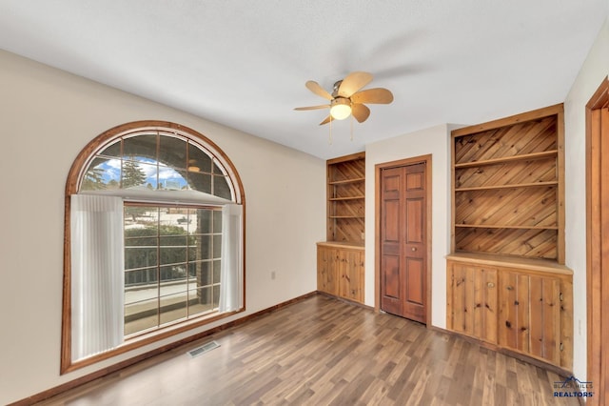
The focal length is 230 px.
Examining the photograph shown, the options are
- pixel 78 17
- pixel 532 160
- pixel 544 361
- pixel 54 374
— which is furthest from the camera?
pixel 532 160

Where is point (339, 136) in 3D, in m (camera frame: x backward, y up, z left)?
(-3.38, 0.99, -0.52)

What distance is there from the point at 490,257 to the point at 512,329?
74cm

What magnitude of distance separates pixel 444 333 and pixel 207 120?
3986mm

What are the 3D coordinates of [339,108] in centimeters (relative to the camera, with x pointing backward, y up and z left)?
(-182, 76, -28)

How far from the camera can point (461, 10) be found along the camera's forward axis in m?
1.27

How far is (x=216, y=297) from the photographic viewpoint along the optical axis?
304 cm

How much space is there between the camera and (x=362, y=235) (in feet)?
13.9

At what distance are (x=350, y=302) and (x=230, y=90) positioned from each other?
3.55 meters

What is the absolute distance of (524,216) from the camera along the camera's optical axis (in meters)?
2.75

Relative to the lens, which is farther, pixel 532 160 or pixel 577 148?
pixel 532 160

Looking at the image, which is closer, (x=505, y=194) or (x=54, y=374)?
(x=54, y=374)

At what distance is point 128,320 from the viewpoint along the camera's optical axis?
2.40 metres

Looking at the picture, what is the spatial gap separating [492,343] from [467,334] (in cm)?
23

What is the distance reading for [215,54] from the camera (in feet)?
5.46

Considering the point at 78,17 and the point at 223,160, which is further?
the point at 223,160

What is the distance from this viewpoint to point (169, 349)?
247 cm

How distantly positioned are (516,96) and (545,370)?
265 centimetres

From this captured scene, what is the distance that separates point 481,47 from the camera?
1.56 m

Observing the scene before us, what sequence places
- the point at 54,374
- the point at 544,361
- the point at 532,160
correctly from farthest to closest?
1. the point at 532,160
2. the point at 544,361
3. the point at 54,374

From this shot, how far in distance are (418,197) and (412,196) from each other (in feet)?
0.26

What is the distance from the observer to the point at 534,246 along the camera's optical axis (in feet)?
8.89

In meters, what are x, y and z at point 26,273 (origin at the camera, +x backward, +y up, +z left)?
(-1.72, -0.53, 2.12)
